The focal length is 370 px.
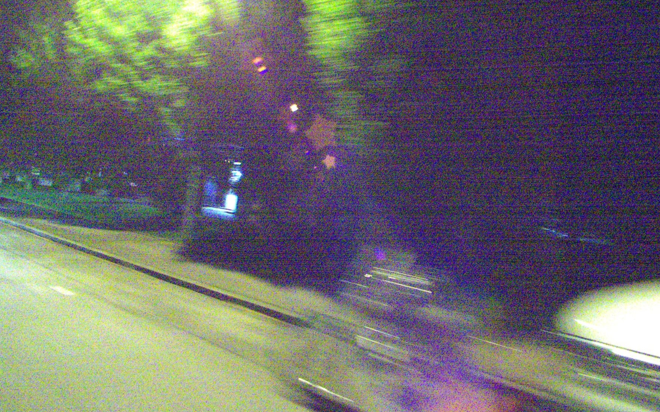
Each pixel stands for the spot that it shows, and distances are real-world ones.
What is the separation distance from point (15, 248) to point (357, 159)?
23.1ft

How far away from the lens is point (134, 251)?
8248 mm

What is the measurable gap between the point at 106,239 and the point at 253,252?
11.9 feet

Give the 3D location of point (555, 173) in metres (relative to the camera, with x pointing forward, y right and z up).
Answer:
(6.03, 3.74, 0.52)

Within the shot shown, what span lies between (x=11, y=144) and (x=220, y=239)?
12.7 m

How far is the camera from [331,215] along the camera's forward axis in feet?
74.5

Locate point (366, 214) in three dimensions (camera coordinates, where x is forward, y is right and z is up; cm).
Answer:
(818, 82, -19)

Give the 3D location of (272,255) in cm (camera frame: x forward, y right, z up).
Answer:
(931, -145, -121)

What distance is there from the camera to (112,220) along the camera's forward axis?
12841 millimetres

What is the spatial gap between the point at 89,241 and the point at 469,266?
9.57 m

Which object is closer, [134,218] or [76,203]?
[134,218]

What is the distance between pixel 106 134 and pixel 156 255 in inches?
213

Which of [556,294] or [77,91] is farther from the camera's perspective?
[77,91]

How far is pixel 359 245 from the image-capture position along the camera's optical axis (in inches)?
475

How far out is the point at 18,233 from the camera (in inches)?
366

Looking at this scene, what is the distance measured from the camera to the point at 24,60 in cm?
1349

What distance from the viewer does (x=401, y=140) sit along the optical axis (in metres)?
6.83

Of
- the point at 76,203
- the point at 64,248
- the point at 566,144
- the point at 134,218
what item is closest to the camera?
the point at 566,144

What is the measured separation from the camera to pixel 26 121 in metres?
14.7

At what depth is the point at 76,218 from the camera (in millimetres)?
12993

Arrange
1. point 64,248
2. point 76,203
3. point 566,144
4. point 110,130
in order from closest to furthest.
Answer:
point 566,144 < point 64,248 < point 110,130 < point 76,203

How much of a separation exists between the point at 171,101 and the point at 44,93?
6274 millimetres

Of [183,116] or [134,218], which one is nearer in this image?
[183,116]
